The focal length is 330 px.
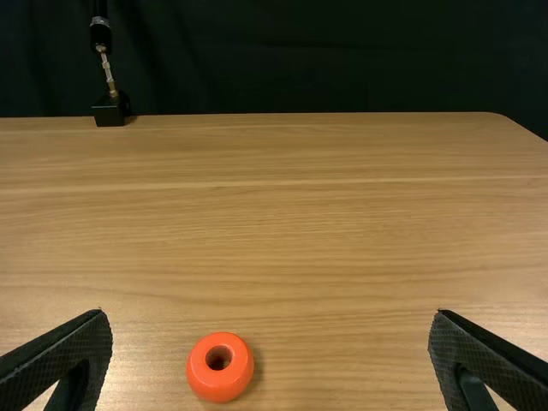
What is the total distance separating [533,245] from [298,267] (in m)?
0.239

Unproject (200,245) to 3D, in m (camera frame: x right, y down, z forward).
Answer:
(-0.067, 0.038, 0.328)

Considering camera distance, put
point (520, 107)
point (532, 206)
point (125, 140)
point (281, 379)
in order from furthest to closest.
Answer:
point (520, 107)
point (125, 140)
point (532, 206)
point (281, 379)

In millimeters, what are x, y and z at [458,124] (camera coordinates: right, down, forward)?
(327, -142, 568)

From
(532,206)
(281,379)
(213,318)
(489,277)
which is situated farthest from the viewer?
(532,206)

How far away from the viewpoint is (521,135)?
534mm

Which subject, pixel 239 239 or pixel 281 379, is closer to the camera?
pixel 281 379

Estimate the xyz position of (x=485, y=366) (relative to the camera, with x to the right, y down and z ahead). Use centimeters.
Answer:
(4.6, 3.4, 7.0)

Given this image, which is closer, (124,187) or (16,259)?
(16,259)

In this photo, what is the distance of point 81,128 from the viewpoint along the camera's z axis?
1.806ft

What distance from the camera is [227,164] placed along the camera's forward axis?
452 millimetres

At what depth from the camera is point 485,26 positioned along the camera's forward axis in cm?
60.6

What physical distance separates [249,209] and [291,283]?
0.374 ft

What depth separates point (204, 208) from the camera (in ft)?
1.230

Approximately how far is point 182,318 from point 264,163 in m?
0.254

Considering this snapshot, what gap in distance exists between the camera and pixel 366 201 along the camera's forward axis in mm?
387

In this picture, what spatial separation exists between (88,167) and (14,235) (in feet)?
0.453

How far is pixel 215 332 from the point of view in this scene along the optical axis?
0.749 feet

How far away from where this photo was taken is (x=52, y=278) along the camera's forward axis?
0.961 feet

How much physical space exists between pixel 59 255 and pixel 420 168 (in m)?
0.439

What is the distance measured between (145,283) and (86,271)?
6.0 cm

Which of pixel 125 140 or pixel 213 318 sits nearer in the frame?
pixel 213 318

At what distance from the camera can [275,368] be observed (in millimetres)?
229
